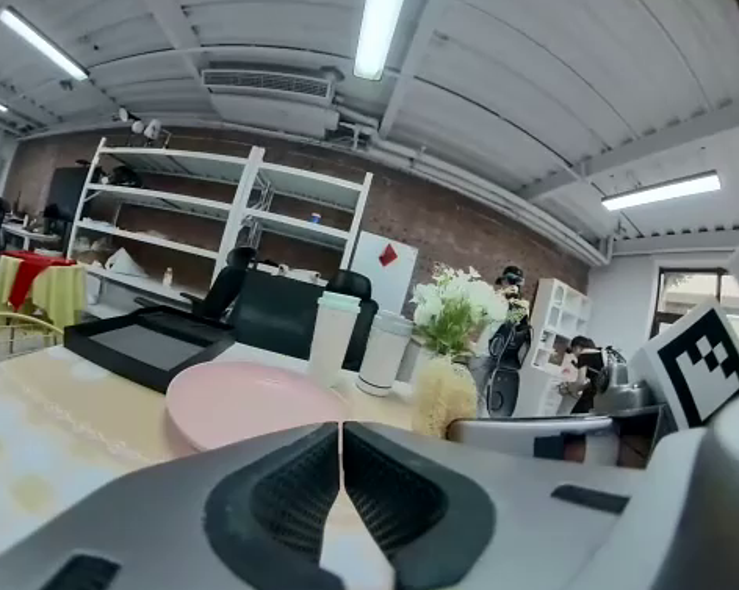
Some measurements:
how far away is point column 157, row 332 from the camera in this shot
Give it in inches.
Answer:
about 15 in
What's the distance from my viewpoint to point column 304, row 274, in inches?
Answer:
about 71 in
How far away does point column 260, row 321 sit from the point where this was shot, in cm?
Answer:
about 130 cm
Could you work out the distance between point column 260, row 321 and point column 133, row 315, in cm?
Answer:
about 95 cm
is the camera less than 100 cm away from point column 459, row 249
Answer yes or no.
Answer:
no
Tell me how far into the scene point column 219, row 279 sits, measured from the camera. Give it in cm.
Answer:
about 119 cm
